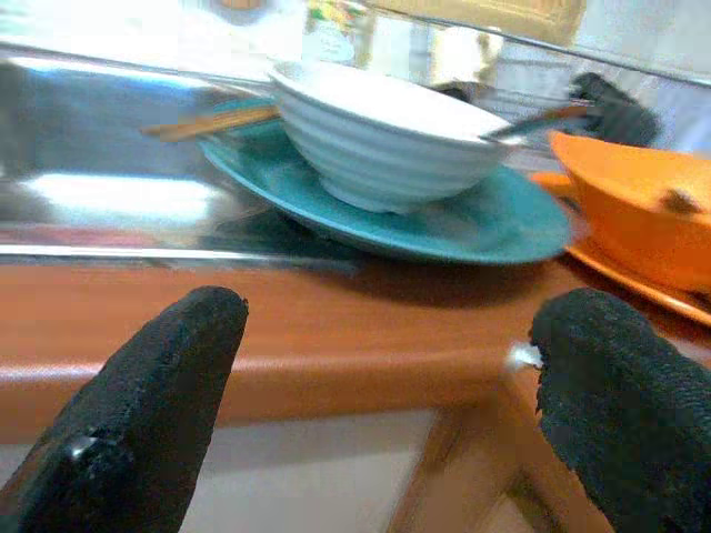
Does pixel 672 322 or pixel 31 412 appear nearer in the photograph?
pixel 31 412

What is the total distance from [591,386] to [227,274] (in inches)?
6.83

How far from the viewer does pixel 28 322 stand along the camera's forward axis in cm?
16.8

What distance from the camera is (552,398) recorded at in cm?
9.0

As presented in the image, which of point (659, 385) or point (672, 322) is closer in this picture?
point (659, 385)

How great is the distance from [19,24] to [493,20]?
0.639 metres

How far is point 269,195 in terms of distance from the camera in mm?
198

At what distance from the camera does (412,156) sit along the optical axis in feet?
0.734

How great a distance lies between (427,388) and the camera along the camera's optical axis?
20.4 cm

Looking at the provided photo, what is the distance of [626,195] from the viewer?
252 mm

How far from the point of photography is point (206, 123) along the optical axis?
0.237 meters

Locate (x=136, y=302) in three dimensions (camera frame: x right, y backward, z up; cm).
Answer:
(-9.2, -18.8, -1.7)

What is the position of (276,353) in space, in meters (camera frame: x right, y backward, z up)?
(-0.031, -0.180, -0.037)

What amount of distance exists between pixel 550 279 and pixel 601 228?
5.4 cm

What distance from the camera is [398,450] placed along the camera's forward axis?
0.269m

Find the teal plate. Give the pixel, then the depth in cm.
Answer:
[489, 221], 29.3 cm

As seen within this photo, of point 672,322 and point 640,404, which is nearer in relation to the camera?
point 640,404
